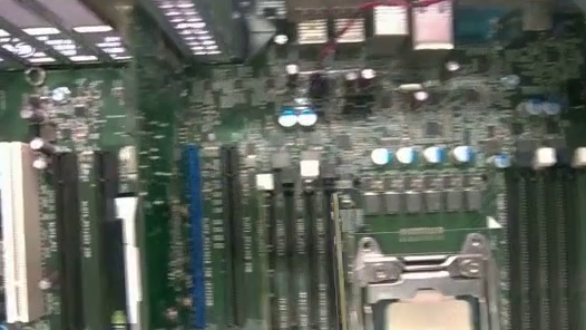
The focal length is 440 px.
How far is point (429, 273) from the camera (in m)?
0.223
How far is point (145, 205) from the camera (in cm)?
15.6
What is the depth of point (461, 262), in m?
0.224
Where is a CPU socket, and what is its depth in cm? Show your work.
Location: (428, 318)
Edges: (360, 327), (499, 319)
Apparent size = √((499 − 360)² + (327 − 319)²) = 139 px
Real size ≈ 7.2 cm
Depth = focal length × real size ÷ apparent size = 440 × 7.2 ÷ 139 = 22.8 cm
